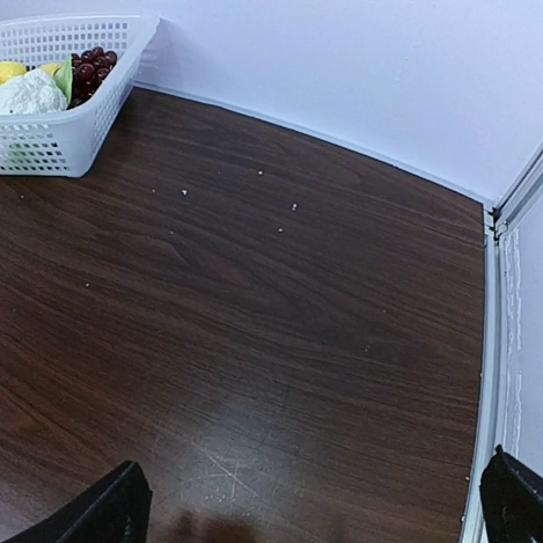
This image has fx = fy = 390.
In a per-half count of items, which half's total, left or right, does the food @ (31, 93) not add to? Right.
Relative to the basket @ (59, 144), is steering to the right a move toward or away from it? Away from.
